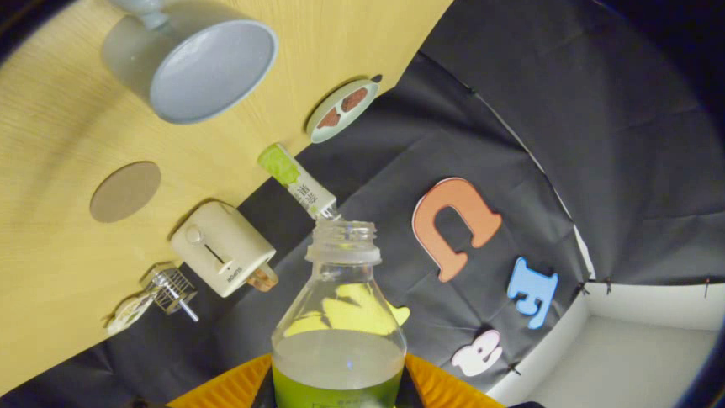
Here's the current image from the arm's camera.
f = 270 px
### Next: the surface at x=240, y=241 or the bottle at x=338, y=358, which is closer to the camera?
It looks like the bottle at x=338, y=358 is nearer.

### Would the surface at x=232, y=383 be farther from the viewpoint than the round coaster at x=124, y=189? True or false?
false

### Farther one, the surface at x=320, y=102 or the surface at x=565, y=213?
It's the surface at x=565, y=213.

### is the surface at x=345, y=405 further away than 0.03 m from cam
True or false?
true

